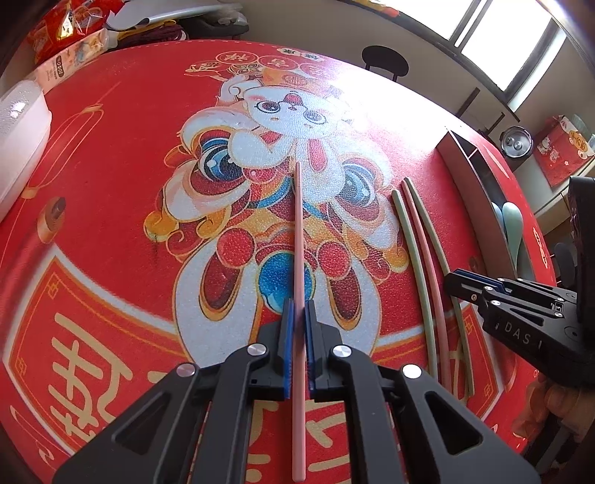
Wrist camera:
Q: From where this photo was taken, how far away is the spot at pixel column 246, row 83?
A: Approx. 0.238 meters
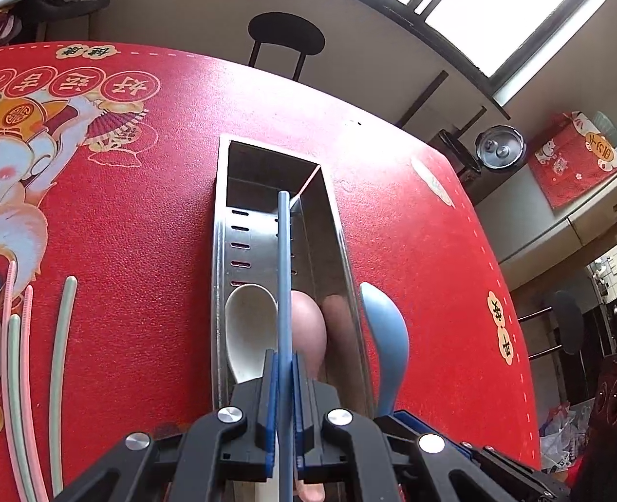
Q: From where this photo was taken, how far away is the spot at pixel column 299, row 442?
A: Approx. 0.071 meters
